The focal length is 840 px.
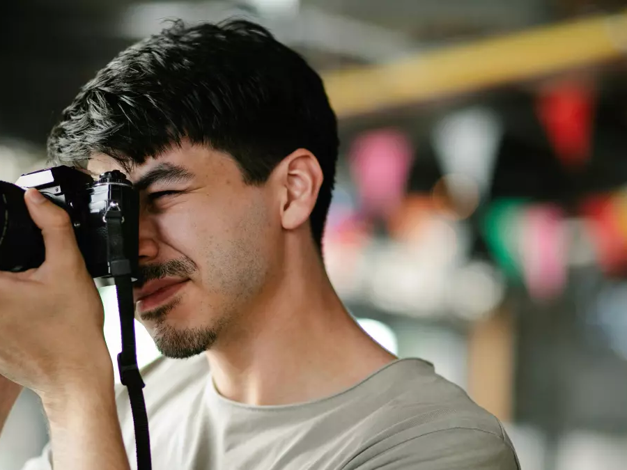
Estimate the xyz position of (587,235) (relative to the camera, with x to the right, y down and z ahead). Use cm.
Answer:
(237, 0, 733)

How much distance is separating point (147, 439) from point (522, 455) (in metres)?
6.69

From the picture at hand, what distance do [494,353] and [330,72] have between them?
4.58m

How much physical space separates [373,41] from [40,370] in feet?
10.4

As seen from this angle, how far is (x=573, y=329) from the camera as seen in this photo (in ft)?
28.9

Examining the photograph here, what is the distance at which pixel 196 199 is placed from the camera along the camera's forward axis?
98 centimetres

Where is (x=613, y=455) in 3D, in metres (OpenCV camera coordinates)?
(2.62, 1.93, 7.41)

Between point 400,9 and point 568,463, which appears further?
point 568,463

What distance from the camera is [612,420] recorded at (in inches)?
338

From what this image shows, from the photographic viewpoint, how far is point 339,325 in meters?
1.09

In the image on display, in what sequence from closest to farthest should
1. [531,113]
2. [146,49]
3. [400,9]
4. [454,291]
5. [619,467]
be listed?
[146,49]
[400,9]
[531,113]
[619,467]
[454,291]

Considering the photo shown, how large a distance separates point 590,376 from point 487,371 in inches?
53.8

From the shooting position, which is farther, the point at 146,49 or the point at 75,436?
the point at 146,49

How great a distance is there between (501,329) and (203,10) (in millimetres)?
5453

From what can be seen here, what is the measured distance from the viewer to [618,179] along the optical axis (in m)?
6.24

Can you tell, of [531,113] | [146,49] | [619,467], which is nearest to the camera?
[146,49]

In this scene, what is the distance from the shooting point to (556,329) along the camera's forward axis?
878 cm

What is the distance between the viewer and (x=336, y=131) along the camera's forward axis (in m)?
1.17

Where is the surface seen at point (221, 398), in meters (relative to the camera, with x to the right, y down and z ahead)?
(-0.12, 0.21, 1.07)

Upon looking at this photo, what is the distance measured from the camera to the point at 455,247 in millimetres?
6844

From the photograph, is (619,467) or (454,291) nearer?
(619,467)

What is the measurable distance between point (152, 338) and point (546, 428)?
26.8ft

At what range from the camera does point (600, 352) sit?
853 centimetres
